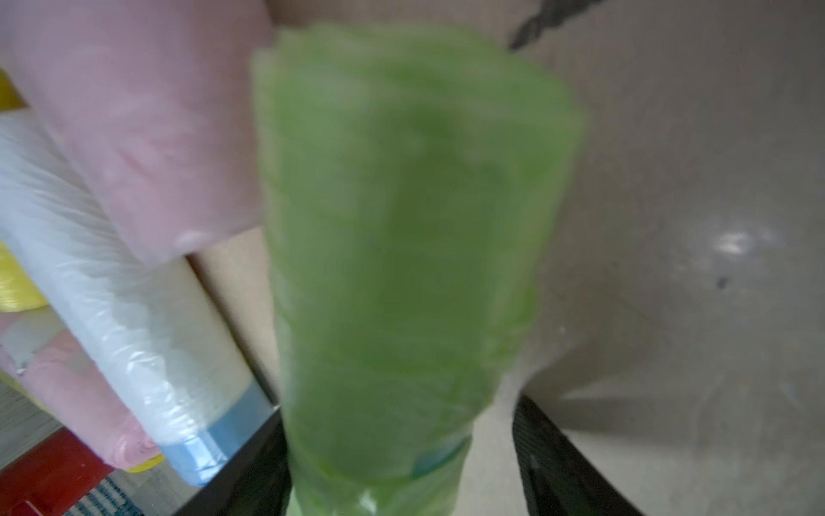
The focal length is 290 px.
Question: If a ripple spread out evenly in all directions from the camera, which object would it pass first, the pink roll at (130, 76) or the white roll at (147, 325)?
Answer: The pink roll

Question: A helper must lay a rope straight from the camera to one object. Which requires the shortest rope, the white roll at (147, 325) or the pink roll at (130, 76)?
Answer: The pink roll

